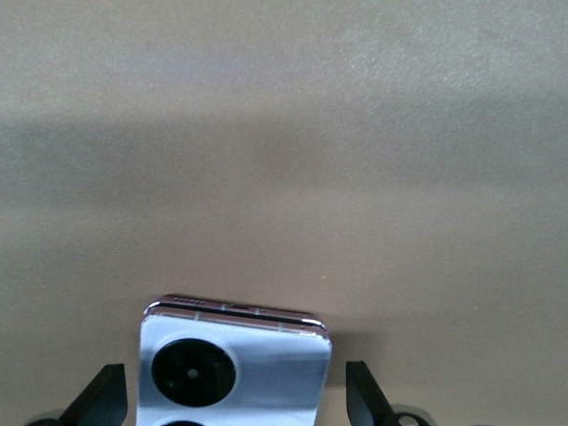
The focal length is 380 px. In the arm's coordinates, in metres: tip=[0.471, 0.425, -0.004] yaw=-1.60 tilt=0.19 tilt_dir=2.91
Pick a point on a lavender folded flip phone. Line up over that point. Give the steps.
Lavender folded flip phone: pixel (236, 373)
Where the gripper would land: (236, 369)
Offset right in the image ≈ 0.002 m
Offset up in the image ≈ 0.012 m
Image right, in the arm's axes = (cos(yaw), sin(yaw)) = (cos(-1.60), sin(-1.60)) = (-0.029, -1.000)
Image up, in the arm's axes = (-sin(yaw), cos(yaw)) = (1.000, -0.029)
Move = offset right * image right + offset up * image up = 0.002 * (-0.029, -1.000) + 0.012 * (1.000, -0.029) = (0.012, -0.002) m
Target = tip + move = (0.471, 0.425) + (0.012, -0.002) = (0.483, 0.423) m
Length of the move = sqrt(0.012^2 + (-0.002)^2) = 0.012 m
Lined up to begin with (within 0.02 m)? 0.012 < 0.02, so yes
